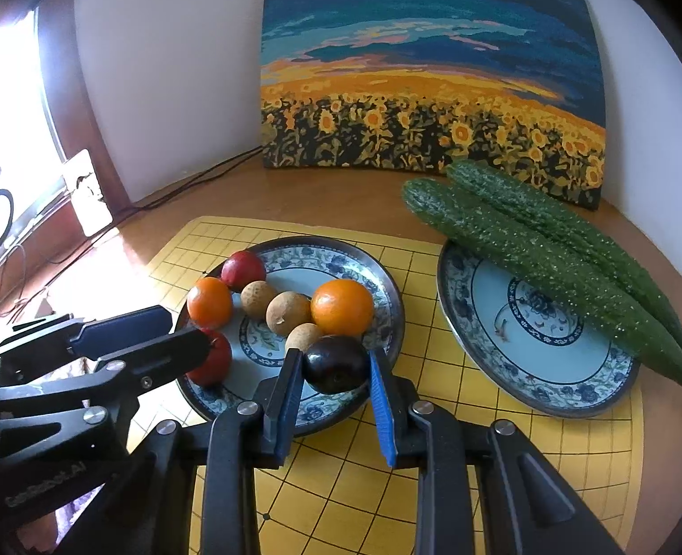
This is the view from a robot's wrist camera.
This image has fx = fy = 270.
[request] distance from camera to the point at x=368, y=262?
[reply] 18.5 cm
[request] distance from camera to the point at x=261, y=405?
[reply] 7.8 cm
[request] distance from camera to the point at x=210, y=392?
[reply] 13.4 cm
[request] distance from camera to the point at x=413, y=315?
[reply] 16.9 cm
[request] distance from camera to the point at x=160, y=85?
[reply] 30.2 cm
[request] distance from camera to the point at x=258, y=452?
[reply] 6.3 cm
